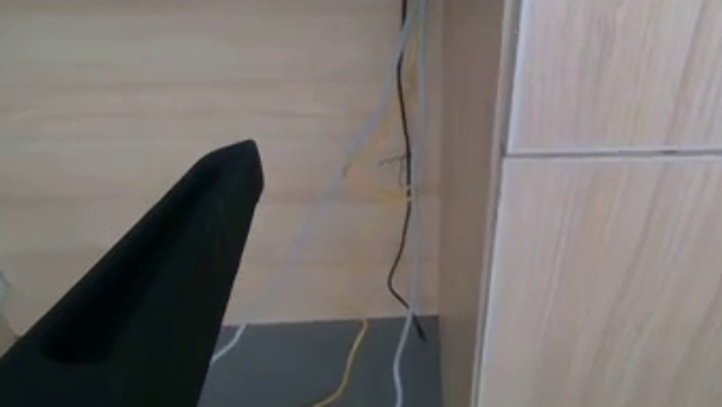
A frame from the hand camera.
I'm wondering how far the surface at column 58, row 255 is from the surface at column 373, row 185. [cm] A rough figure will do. Roughly 51 centimetres in a straight line.
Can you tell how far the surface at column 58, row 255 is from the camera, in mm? Roughly 1168 millimetres.
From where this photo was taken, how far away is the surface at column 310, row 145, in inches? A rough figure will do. Looks like 39 inches.
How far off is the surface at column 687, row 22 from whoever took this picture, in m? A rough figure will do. 0.32 metres or so.
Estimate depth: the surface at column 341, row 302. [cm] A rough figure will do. Close to 122 centimetres.
